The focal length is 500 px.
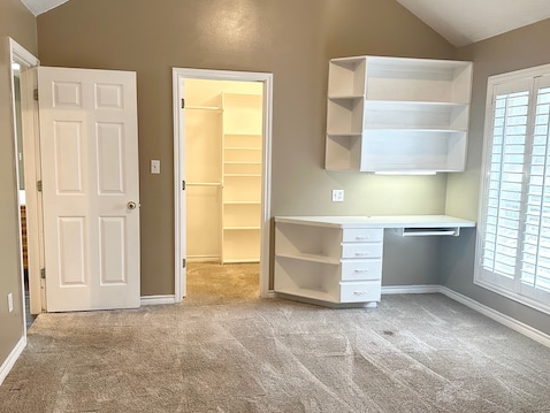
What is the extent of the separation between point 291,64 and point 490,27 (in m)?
1.74

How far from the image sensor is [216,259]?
6546 millimetres

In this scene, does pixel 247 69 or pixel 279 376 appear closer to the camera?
pixel 279 376

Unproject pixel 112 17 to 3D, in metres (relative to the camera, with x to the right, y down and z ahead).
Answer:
(-1.37, -1.59, 4.31)

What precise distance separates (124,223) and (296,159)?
5.52 feet

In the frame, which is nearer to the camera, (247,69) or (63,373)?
(63,373)

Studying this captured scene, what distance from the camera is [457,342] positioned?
3.82 meters

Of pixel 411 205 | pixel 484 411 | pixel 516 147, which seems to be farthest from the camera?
pixel 411 205

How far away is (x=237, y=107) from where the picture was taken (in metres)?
6.37

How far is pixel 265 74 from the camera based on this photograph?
184 inches

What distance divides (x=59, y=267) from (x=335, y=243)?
7.97 feet

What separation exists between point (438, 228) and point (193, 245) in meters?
3.18

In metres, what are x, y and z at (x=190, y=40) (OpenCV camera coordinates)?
(-0.74, -1.45, 4.48)

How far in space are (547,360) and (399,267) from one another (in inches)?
72.0

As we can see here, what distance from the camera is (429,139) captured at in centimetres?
496

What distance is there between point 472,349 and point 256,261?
330 centimetres

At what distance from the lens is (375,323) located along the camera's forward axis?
13.8ft

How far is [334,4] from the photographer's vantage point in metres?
4.73

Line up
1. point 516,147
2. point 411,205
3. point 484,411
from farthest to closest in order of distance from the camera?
point 411,205
point 516,147
point 484,411

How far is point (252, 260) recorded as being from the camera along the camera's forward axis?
6.49 m

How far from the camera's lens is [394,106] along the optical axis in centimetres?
475

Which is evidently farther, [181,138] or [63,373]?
[181,138]

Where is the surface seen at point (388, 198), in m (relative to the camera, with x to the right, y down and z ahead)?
(1.13, -0.08, 5.05)
